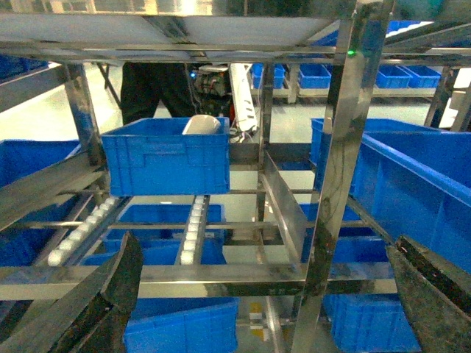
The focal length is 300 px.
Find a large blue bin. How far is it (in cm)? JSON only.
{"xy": [154, 159], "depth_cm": 74.5}
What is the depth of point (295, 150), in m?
1.187
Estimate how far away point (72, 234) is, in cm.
60.3
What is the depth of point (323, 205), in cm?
40.5
